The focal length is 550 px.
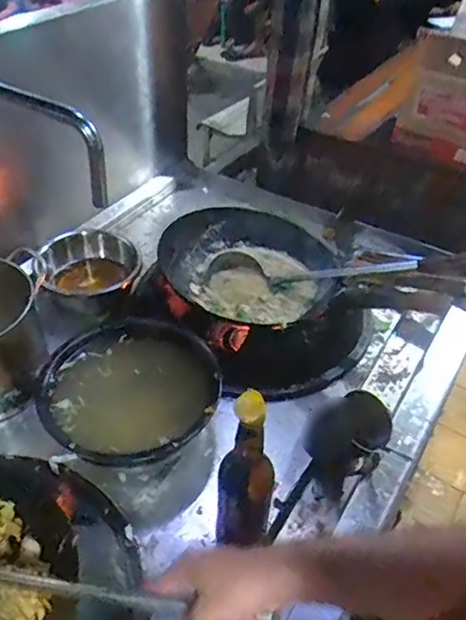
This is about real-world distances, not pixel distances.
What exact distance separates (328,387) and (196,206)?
0.70 m

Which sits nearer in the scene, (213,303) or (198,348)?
(198,348)

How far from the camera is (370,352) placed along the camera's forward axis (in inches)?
41.32

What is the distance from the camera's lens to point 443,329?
3.834 feet

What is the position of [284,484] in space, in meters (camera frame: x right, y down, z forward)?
(0.079, 0.267, 0.835)

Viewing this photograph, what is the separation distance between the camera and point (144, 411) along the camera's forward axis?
0.86 metres

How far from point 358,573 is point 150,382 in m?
0.51

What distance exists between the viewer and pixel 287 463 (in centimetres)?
87.0

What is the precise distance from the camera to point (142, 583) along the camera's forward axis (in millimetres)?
709

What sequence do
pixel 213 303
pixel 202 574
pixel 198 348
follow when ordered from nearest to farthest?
1. pixel 202 574
2. pixel 198 348
3. pixel 213 303

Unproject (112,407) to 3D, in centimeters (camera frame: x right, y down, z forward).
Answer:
(-18.7, 15.2, 84.5)

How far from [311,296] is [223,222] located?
0.25 metres

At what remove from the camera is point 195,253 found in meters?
1.10

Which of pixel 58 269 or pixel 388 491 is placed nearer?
pixel 388 491

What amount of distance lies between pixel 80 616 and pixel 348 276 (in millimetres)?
690

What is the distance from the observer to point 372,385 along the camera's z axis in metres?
1.02

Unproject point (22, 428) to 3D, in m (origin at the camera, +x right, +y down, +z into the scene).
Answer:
(-0.339, 0.190, 0.871)

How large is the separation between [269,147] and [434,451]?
1032 millimetres

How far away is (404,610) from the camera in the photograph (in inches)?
16.47

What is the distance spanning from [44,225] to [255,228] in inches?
18.84

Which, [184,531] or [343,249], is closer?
[184,531]

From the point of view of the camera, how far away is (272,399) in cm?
95.7

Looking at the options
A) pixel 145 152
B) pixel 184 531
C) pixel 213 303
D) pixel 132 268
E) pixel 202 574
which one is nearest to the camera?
pixel 202 574
